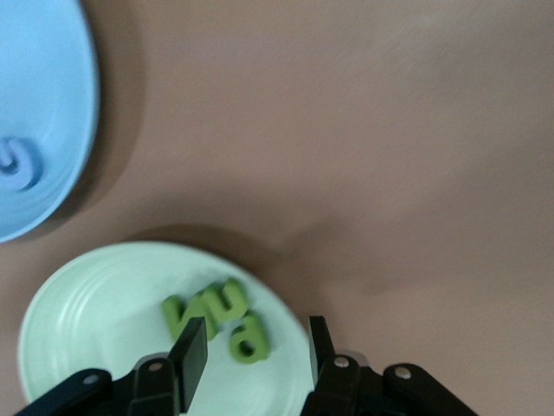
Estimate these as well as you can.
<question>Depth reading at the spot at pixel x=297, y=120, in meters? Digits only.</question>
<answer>0.185</answer>
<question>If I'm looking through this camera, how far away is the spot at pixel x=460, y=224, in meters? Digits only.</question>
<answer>0.187</answer>
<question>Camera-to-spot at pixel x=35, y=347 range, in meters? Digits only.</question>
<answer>0.218</answer>
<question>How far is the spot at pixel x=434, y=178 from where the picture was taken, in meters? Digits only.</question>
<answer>0.183</answer>
